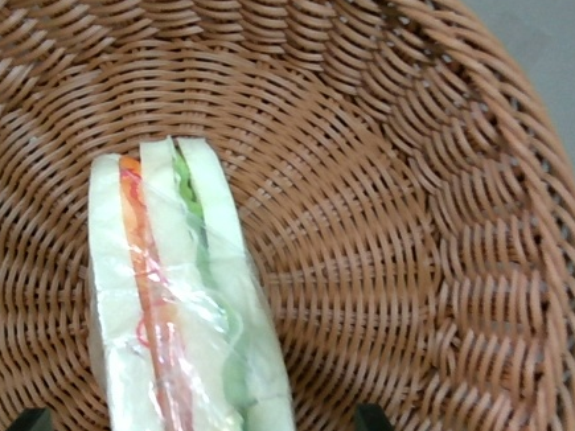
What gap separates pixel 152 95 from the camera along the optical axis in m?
0.21

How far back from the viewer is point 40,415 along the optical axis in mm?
131

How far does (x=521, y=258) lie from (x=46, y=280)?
189mm

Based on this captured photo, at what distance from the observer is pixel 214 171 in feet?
0.59

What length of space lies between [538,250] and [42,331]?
0.20m

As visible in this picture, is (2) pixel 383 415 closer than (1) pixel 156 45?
Yes

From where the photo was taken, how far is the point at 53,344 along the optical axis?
8.43 inches

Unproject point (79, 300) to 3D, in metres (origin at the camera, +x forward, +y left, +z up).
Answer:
(0.215, 0.091, -0.037)

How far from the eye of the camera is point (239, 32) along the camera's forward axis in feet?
0.70

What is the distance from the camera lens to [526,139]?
0.576 ft

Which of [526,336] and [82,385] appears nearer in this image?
[526,336]

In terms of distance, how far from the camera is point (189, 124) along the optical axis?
0.21 m

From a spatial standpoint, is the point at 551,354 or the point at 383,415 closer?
the point at 383,415

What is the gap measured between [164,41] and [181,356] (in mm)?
141

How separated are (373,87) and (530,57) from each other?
0.264ft

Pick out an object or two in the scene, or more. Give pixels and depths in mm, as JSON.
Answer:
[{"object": "sandwich", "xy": [188, 349], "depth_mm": 133}]

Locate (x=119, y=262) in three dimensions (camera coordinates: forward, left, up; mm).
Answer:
(148, 50, -14)

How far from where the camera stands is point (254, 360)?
0.14 m
